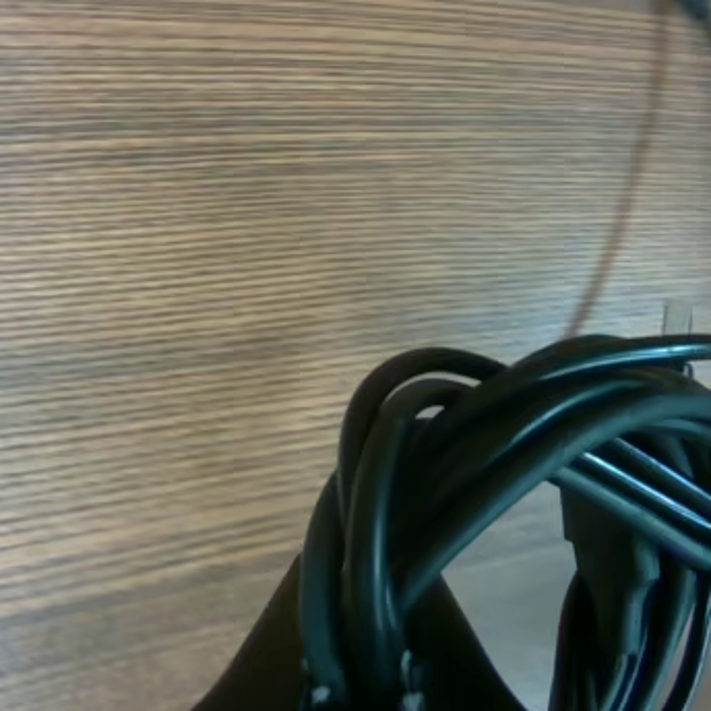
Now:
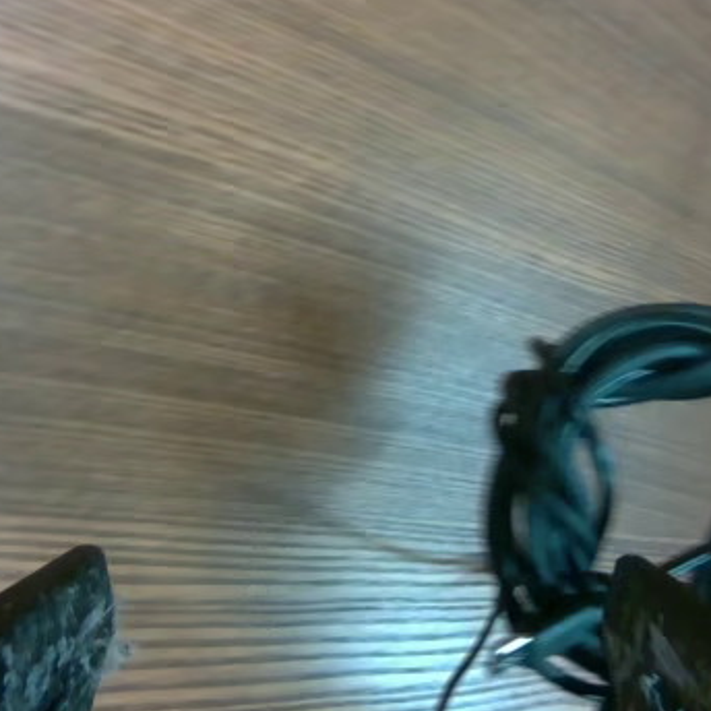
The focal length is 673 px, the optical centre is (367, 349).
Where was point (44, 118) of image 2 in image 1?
[145, 584]
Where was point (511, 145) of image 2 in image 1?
[665, 328]
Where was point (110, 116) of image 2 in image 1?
[215, 543]
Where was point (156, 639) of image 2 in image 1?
out of view
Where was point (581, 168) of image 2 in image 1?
out of view
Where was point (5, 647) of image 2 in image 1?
on the gripper
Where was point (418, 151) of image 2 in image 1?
hidden
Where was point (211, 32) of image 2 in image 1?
[292, 391]
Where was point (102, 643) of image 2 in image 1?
on the gripper
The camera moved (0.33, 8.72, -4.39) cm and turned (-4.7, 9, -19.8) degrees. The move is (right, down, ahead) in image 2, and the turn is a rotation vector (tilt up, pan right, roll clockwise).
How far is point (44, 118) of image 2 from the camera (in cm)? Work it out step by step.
In image 1: (145, 584)
Lens distortion: small
Without the rotation = (145, 584) rotated by (4.7, -9, 19.8) degrees = (-34, 428)
Disparity in y = 428 - 118 = 310 px
Pixels from centre = 428 - 349 = 79 px
Depth = (focal length × move down - pixels from centre × move ahead) / disparity = (673 × 8.72 - 79 × (-4.39)) / 310 = (5868.56 - (-346.81)) / 310 = 6215.37 / 310 = 20.0 cm
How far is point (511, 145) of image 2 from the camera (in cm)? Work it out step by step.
In image 1: (665, 328)
Lens distortion: small
Without the rotation = (665, 328) rotated by (4.7, -9, 19.8) degrees = (547, 356)
Disparity in y = 356 - 145 = 211 px
Pixels from centre = 356 - 349 = 7 px
Depth = (focal length × move down - pixels from centre × move ahead) / disparity = (673 × 8.72 - 7 × (-4.39)) / 211 = (5868.56 - (-30.73)) / 211 = 5899.29 / 211 = 28.0 cm
